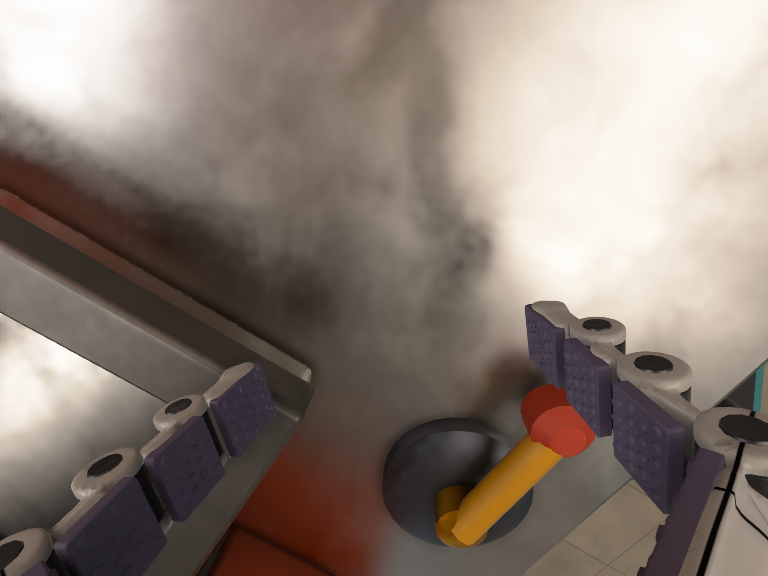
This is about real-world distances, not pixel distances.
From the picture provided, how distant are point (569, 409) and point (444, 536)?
9.9 cm

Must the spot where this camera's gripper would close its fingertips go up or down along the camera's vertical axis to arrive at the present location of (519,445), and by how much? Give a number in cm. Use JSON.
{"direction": "down", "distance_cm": 5.1}

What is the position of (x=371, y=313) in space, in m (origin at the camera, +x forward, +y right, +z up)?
(0.208, -0.007, -0.014)

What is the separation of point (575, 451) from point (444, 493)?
0.08 m

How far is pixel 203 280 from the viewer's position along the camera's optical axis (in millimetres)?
208

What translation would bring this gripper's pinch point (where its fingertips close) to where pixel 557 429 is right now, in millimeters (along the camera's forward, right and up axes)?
(25, 81, -37)

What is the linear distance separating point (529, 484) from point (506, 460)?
0.046 feet

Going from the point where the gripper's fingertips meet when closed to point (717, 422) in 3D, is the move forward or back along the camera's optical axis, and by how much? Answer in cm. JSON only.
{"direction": "back", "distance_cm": 7.6}

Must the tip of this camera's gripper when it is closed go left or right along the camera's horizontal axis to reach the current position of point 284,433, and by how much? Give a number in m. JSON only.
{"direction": "left", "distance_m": 0.038}

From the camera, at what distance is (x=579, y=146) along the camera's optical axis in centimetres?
17.4

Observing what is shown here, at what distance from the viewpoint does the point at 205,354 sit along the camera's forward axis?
148 mm

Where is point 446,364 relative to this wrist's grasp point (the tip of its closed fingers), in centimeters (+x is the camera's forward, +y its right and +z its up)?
(6.7, 3.7, -1.6)

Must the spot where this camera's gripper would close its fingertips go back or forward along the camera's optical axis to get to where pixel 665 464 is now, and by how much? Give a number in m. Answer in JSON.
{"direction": "back", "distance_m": 0.071}

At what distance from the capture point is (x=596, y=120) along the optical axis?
0.17 meters

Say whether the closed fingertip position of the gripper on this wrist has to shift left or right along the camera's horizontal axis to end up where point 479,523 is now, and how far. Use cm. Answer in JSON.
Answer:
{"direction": "right", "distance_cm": 5.1}

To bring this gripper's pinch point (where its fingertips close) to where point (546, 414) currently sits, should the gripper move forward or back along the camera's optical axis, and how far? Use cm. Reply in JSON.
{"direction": "forward", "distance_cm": 2.8}

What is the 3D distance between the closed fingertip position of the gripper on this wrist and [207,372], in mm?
67

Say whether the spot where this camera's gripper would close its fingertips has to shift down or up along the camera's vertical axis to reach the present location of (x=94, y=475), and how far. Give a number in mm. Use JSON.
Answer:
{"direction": "down", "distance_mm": 18}

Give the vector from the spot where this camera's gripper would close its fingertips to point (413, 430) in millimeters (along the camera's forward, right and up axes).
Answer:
(80, 20, -58)

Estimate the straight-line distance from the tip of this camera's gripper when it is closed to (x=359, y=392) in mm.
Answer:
85
